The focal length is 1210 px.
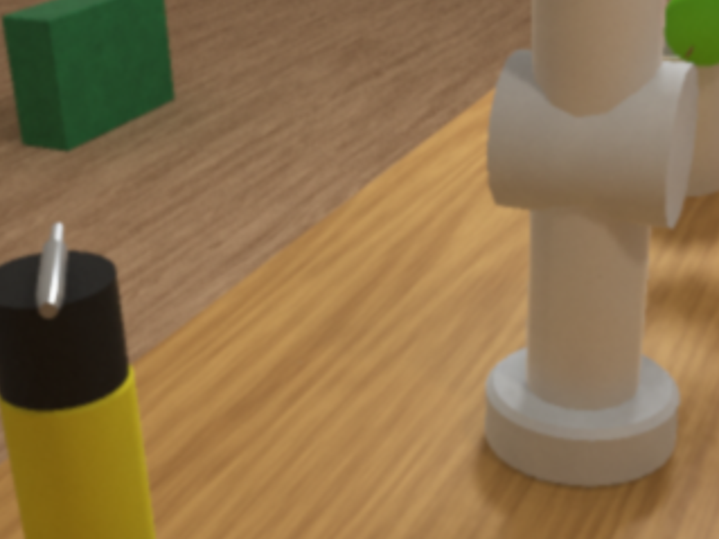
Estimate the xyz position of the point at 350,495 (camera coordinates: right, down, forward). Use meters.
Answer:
(-0.005, 0.115, 0.613)

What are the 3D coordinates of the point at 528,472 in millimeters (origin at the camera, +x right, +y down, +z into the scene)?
(86, 104, 617)

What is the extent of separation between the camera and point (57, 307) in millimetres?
337

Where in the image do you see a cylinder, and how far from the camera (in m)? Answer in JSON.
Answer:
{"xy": [84, 504], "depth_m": 0.376}

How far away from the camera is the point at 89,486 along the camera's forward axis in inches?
14.72

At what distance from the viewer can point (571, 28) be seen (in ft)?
1.73

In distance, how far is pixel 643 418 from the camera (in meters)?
0.60

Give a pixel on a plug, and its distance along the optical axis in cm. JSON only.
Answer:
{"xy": [52, 274], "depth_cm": 35.0}

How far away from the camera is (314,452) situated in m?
0.65

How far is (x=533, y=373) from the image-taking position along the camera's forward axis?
0.62 meters

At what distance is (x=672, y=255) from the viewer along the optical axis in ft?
2.83

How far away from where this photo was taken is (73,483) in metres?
0.37
